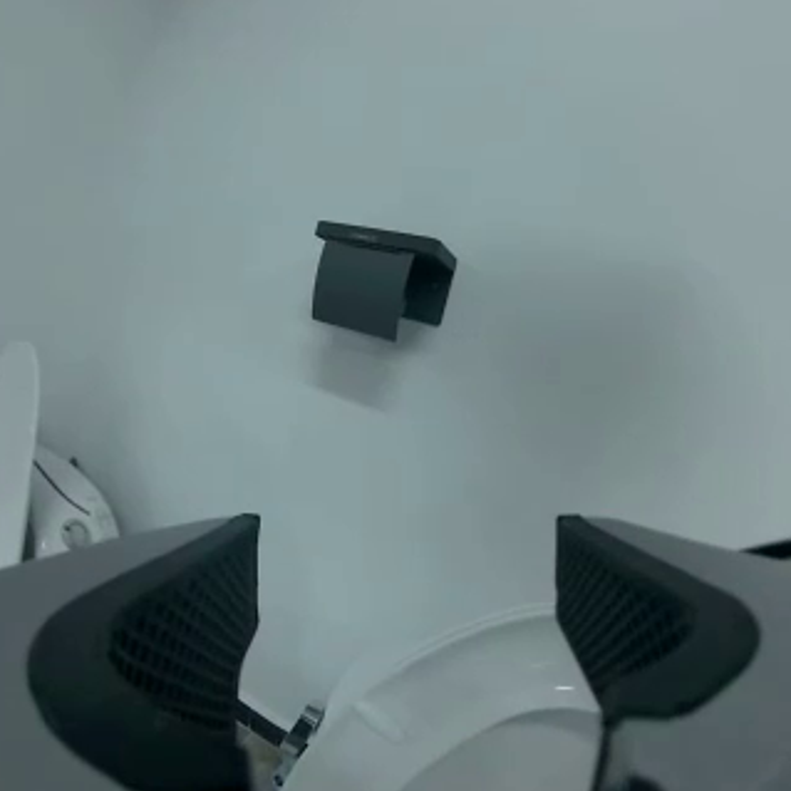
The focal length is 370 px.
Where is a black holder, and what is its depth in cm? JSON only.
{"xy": [383, 281], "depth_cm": 44.4}
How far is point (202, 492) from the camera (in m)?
0.660
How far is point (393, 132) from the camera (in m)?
0.564
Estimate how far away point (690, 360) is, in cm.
40.9
